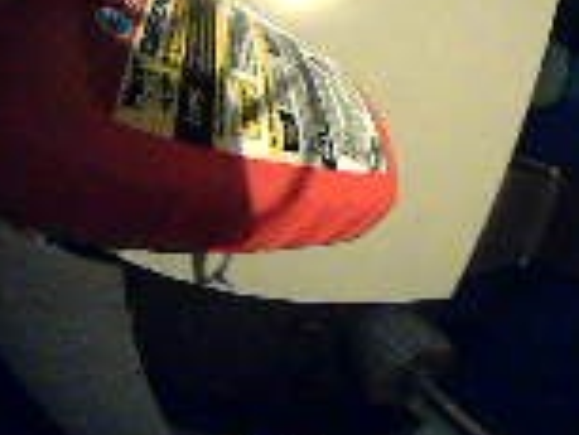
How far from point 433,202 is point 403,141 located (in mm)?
95

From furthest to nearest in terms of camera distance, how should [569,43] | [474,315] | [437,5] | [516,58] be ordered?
[474,315] → [569,43] → [516,58] → [437,5]

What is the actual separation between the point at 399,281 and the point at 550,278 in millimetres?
1230

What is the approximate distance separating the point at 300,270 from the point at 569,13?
137.1cm

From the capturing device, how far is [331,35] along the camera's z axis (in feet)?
0.723

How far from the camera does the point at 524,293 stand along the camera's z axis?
1.214 metres

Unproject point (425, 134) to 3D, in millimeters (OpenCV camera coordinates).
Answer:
(145, -83, 281)

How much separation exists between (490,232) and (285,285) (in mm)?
852

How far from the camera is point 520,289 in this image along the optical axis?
123.3 cm

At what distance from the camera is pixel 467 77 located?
0.254 meters

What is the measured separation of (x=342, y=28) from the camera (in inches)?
8.55

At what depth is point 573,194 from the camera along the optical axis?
0.871 meters

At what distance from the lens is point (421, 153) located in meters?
0.292

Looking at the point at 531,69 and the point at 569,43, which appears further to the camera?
the point at 569,43

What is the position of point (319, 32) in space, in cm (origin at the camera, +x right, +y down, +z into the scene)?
(1.6, -15.6, 21.8)

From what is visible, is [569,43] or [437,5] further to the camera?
[569,43]

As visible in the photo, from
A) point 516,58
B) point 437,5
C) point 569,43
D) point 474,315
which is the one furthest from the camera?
point 474,315

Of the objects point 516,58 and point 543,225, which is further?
point 543,225

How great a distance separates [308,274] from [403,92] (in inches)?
8.70

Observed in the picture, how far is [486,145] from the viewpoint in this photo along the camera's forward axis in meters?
0.304

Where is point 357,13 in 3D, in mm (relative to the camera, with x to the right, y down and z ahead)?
(49, -180, 210)

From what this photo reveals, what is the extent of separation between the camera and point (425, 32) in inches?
8.77

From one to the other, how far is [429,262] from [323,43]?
0.307 meters
